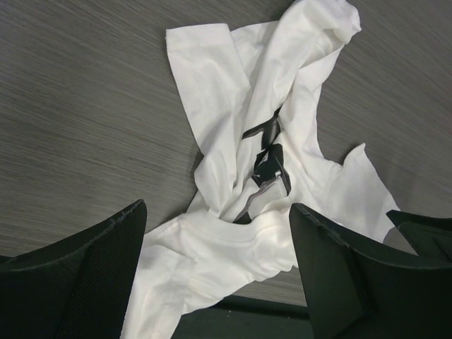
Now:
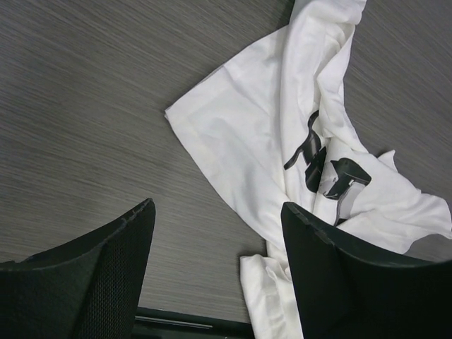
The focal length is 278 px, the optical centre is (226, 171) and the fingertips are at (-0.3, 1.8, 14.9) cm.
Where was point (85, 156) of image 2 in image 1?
[92, 137]
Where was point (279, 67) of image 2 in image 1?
[263, 52]
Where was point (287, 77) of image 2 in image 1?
[269, 57]
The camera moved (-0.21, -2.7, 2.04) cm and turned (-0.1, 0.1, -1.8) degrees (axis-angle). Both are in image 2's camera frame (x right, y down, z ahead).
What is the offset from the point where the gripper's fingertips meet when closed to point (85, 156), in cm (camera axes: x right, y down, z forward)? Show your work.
In image 1: (92, 137)
Lens distortion: small
With the camera's turn undone = (92, 137) rotated by (0.1, -0.1, 1.8) degrees = (93, 132)
Shift in y = 132 - 156 = -24 px
Pixels from centre = 132 - 171 = -39 px
Depth = (focal length * move down - pixels from centre * move ahead) / shift = (278 * (-2.7) - (-39) * 2.04) / (-24) = (-750.6 - (-79.56)) / (-24) = -671.04 / (-24) = 28.0 cm
Right of the camera = (x - centre x) * depth / focal length = (85 - 226) * 28.0 / 278 = -14.2 cm
Down from the camera = (y - centre y) * depth / focal length = (156 - 171) * 28.0 / 278 = -1.5 cm
From the fingertips = (right, down, depth) - fingertips = (-14.2, -1.5, 28.0) - (-0.3, 1.8, 14.9) = (-13.9, -3.3, 13.1) cm
If I closed now, would that point be between the fingertips? no
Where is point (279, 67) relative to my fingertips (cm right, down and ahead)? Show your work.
In image 1: (263, 52)
Lens distortion: small
With the camera's turn undone = (263, 52) rotated by (0.1, -0.1, 1.8) degrees = (266, 53)
Shift in y = 53 - 67 = -14 px
Pixels from centre = 53 - 171 = -118 px
Depth = (focal length * move down - pixels from centre * move ahead) / shift = (278 * (-2.7) - (-118) * 2.04) / (-14) = (-750.6 - (-240.72)) / (-14) = -509.88 / (-14) = 36.4 cm
Right of the camera = (x - centre x) * depth / focal length = (279 - 226) * 36.4 / 278 = 6.9 cm
Down from the camera = (y - centre y) * depth / focal length = (67 - 171) * 36.4 / 278 = -13.6 cm
From the fingertips = (right, down, depth) - fingertips = (6.9, -13.6, 36.4) - (-0.3, 1.8, 14.9) = (7.2, -15.4, 21.5) cm
If I closed now, would that point be between the fingertips? no
